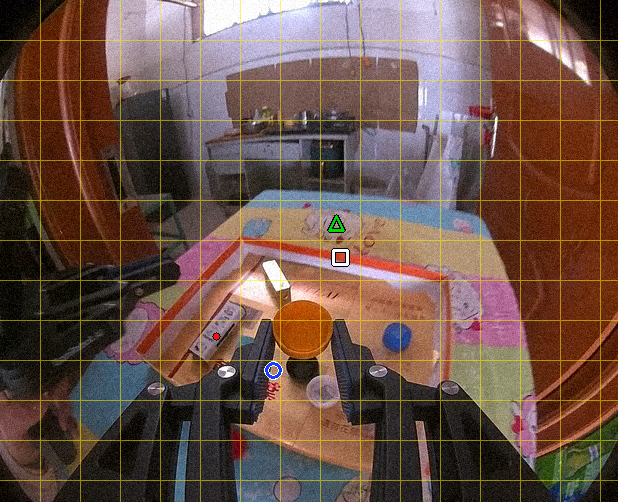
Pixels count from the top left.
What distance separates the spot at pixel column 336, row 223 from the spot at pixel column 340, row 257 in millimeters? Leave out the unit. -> 135
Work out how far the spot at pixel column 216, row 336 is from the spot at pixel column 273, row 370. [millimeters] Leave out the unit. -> 72
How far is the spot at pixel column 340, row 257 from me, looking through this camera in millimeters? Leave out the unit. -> 304
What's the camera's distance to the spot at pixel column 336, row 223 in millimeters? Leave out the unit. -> 422
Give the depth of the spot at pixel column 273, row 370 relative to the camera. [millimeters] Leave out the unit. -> 215
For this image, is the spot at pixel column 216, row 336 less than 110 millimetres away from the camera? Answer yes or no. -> No.
